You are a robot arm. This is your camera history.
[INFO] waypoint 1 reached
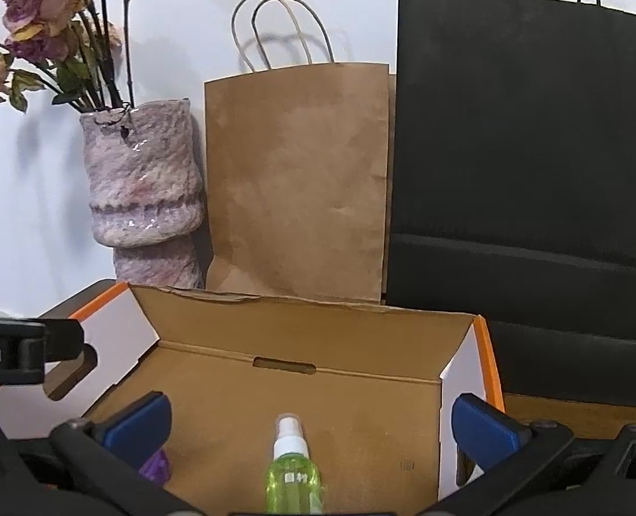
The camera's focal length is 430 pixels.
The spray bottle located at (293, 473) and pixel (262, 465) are five centimetres apart.
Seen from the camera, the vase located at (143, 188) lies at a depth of forty centimetres.
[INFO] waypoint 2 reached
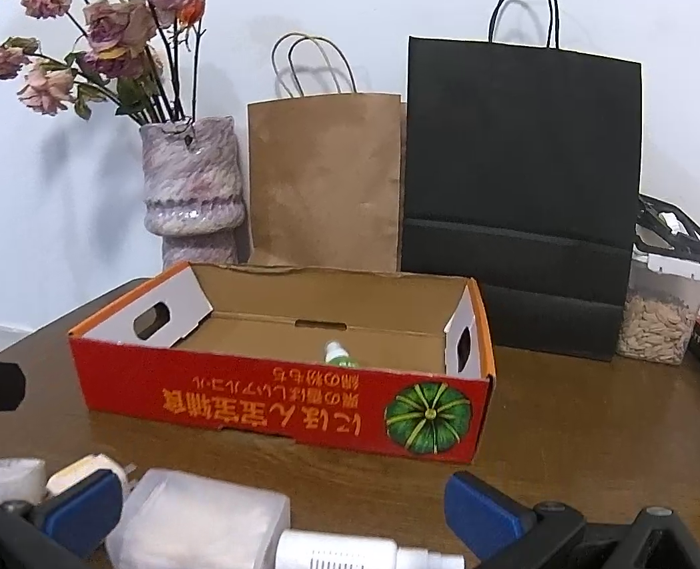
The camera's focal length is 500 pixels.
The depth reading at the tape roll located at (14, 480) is twenty-three centimetres.
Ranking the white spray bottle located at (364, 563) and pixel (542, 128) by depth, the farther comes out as pixel (542, 128).
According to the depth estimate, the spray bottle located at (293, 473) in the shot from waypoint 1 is twenty-three centimetres from the camera.
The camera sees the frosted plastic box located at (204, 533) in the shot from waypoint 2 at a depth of twenty-one centimetres.
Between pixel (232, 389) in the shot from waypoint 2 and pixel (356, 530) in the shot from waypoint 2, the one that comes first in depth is pixel (356, 530) in the shot from waypoint 2.
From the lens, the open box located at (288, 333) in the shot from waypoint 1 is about thirty-seven centimetres away.
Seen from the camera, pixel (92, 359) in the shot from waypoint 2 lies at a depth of thirty-five centimetres.
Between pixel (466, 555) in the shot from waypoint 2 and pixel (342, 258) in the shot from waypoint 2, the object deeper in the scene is pixel (342, 258) in the shot from waypoint 2.
